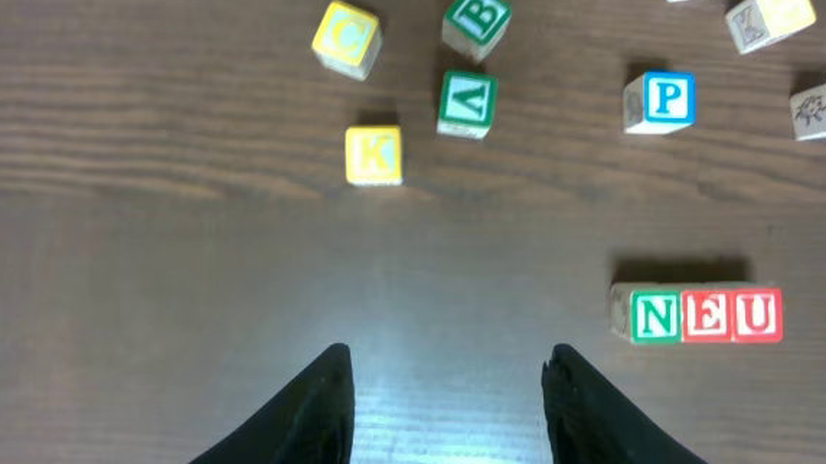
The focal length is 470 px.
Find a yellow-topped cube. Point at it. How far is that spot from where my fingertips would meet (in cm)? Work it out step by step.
Where the fingertips would meet: pixel (441, 370), depth ≈ 9.5 cm
Yellow-topped cube: pixel (374, 140), depth ≈ 26.3 cm
Forward = object depth - fingertip depth = 26.3 - 9.5 = 16.8 cm
Right of the fingertips ≈ -3.9 cm
Down from the fingertips ≈ -7.0 cm
Distance = √(forward² + right² + down²) = √(16.8² + (-3.9)² + (-7.0)²) = 18.6 cm
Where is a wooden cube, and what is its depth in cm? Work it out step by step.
Pixel: (348, 38)
Opposite edges: (318, 28), (378, 52)
Size in pixels = √((378 - 318)² + (52 - 28)²) = 65 px
Actual size ≈ 3.7 cm
Depth = focal length · actual size / size in pixels = 470 · 3.7 / 65 = 26.8 cm
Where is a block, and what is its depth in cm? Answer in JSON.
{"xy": [774, 15], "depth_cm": 27.7}
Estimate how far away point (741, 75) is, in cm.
30.6
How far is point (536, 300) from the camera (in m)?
0.294
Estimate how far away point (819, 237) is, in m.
0.304
